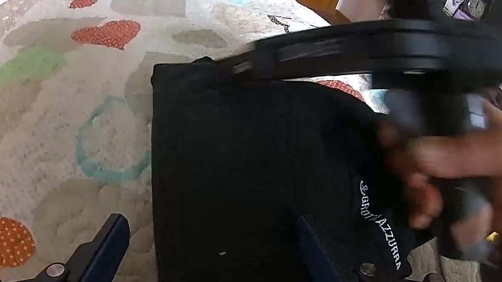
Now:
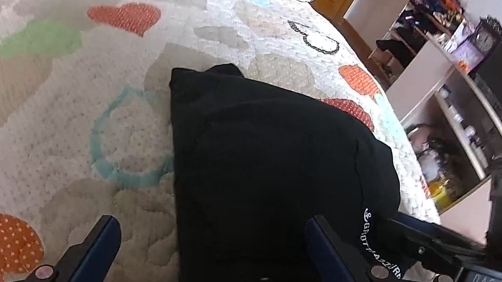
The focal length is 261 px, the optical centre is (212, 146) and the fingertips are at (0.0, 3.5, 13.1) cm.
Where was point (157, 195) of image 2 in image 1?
[138, 187]
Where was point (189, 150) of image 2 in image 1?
[166, 144]
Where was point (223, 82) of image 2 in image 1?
[200, 73]
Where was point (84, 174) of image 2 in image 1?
[70, 175]
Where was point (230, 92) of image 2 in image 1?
[207, 83]
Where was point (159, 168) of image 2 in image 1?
[140, 163]
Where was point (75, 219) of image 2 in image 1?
[63, 215]
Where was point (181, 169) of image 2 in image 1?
[157, 162]
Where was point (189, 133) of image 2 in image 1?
[166, 128]
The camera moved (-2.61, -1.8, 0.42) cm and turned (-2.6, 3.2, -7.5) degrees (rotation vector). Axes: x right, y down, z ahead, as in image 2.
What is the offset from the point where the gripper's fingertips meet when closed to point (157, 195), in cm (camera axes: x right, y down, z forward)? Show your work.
In image 1: (138, 187)
Lens distortion: small
Without the rotation = (138, 187) rotated by (2.6, -3.2, 7.5) degrees = (118, 165)
Parallax in x = 118 − 157 = -39 px
Pixels from centre = 118 − 212 = -94 px
Depth = (focal length × move right − pixels from centre × move ahead) / parallax = (261 × (-2.61) − (-94) × 0.42) / (-39) = (-681.21 − (-39.48)) / (-39) = -641.73 / (-39) = 16.5 cm
Right of the camera ≈ -3.6 cm
Down from the camera ≈ 3.2 cm
From the fingertips = (right, down, depth) − fingertips = (-3.6, 3.2, 16.5) − (0.0, 3.5, 13.1) = (-3.6, -0.3, 3.4) cm
Between the fingers? no
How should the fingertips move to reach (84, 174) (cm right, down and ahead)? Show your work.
In image 1: (70, 175)
Lens distortion: too large to triangulate
Depth ≈ 14.9 cm
Right of the camera ≈ -8.0 cm
Down from the camera ≈ 1.7 cm
From the fingertips = (right, down, depth) − fingertips = (-8.0, 1.7, 14.9) − (0.0, 3.5, 13.1) = (-8.0, -1.8, 1.8) cm
Between the fingers? no
